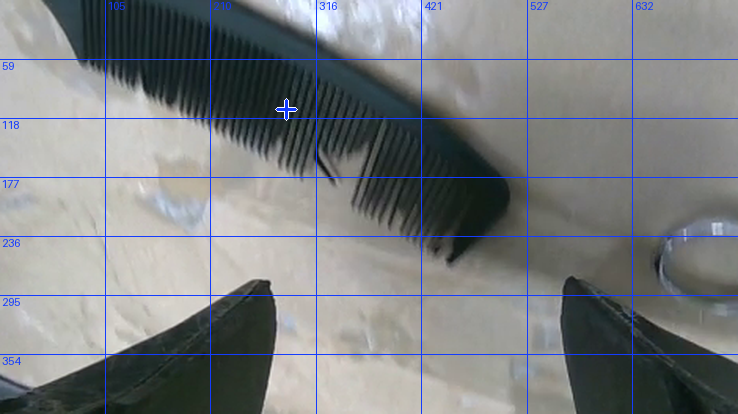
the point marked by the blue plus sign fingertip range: 2.1 inches
